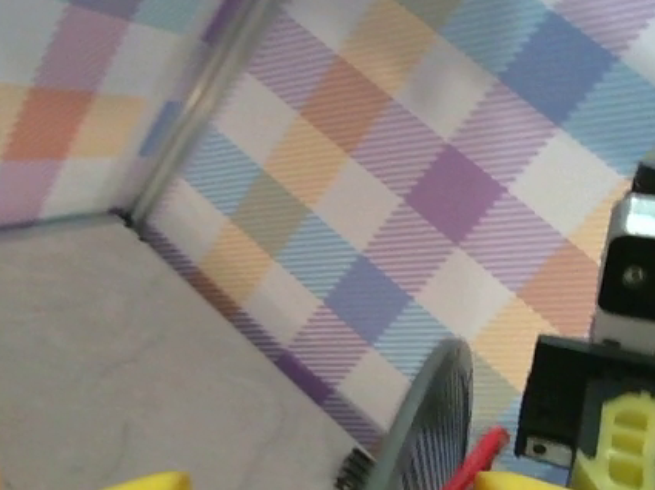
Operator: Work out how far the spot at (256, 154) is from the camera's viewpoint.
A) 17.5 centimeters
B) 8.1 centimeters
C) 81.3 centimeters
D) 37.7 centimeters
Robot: C
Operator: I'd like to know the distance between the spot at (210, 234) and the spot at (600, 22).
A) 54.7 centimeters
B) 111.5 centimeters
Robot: A
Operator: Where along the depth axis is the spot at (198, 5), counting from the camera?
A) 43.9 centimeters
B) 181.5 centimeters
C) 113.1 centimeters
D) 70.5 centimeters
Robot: D
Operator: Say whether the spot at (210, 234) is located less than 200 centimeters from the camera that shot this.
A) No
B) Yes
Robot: B
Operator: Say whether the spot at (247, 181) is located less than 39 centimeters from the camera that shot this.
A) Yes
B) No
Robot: B
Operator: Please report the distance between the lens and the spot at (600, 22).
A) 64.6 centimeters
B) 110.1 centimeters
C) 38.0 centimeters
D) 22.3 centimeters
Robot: A
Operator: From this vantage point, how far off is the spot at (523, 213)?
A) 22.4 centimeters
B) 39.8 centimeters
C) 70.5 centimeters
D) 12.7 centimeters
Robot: C
